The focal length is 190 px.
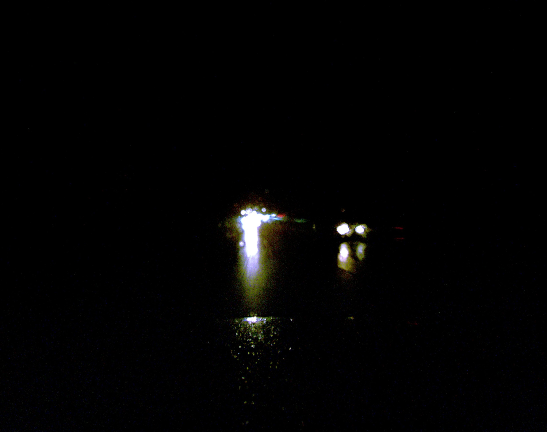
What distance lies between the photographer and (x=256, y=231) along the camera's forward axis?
64.4 feet

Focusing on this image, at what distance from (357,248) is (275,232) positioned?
367 inches

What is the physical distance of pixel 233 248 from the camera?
1030 cm

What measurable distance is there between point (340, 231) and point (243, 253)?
770 cm

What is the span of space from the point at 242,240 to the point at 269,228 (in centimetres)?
1011

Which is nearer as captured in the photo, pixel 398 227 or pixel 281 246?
pixel 281 246

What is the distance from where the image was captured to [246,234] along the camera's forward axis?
57.3ft

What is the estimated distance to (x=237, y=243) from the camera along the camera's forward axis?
12.3 meters

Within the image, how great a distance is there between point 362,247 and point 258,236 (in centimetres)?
770

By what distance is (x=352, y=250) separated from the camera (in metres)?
9.08

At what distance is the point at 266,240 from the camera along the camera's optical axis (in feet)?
42.3

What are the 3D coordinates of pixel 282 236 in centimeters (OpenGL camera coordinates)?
(67, -143, -1531)

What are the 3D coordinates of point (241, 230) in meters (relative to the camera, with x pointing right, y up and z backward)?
(-3.74, -1.39, -21.43)

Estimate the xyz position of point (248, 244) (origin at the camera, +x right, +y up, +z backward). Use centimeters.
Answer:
(-156, -159, -1153)

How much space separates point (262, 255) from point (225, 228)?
49.5 ft

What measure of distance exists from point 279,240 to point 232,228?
37.4 feet

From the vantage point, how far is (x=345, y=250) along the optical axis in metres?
9.18

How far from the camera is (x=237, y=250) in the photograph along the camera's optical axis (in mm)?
9680

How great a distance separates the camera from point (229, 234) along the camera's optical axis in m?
16.8
